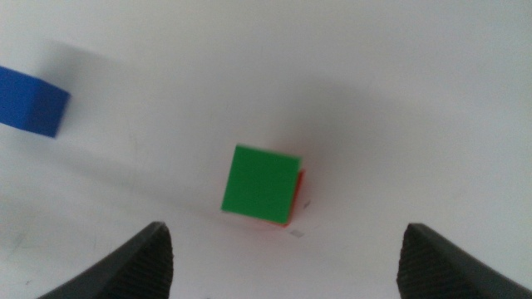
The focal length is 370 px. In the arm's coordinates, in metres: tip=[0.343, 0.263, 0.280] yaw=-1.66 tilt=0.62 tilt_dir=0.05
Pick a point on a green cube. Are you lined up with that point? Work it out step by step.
Green cube: pixel (259, 183)
Where the gripper would land if lowered straight down: (297, 253)
Gap right in the image ≈ -0.023 m
Gap up in the image ≈ 0.046 m
Image right, in the arm's axes = (cos(yaw), sin(yaw)) = (cos(-1.66), sin(-1.66)) = (-0.089, -0.996)
Image up, in the arm's axes = (-sin(yaw), cos(yaw)) = (0.996, -0.089)
Move = gap right × image right + gap up × image up = -0.023 × (-0.089, -0.996) + 0.046 × (0.996, -0.089) = (0.048, 0.019) m
Target = tip + move = (0.343, 0.263) + (0.048, 0.019) = (0.391, 0.282) m
Distance to move = √(0.048² + 0.019²) = 0.052 m
Lined up (within 0.02 m)? 0.052 ≥ 0.02, so no
